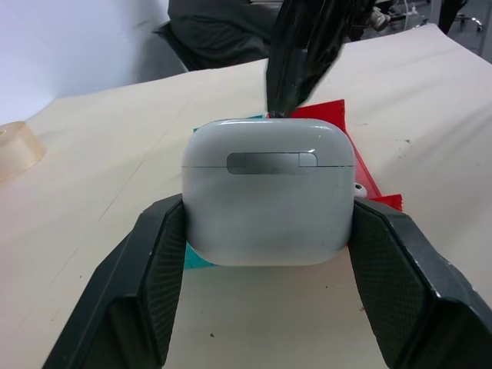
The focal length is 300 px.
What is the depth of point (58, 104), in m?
0.752
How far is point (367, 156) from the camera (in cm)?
27.0
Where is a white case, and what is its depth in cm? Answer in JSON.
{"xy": [269, 182], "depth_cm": 8.6}
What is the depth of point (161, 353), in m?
0.067
